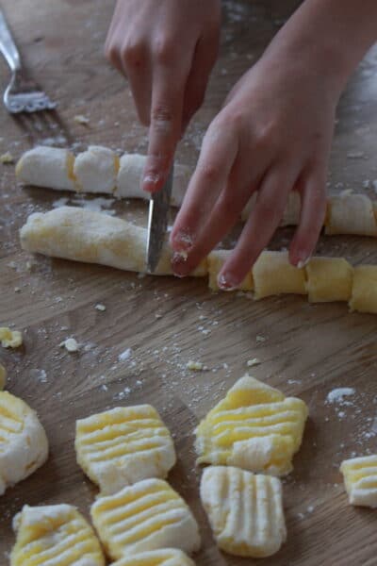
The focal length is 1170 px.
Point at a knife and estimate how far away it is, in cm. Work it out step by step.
Pixel: (158, 222)
Edges: (149, 273), (172, 163)
Apparent size = √((172 - 149)² + (273 - 163)²) = 112 px
Real size ≈ 5.5 cm
Distance from the camera = focal length · real size / apparent size = 1170 · 5.5 / 112 = 57.5 cm
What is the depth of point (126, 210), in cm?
61.8
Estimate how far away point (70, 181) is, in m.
0.622
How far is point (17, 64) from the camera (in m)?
0.702
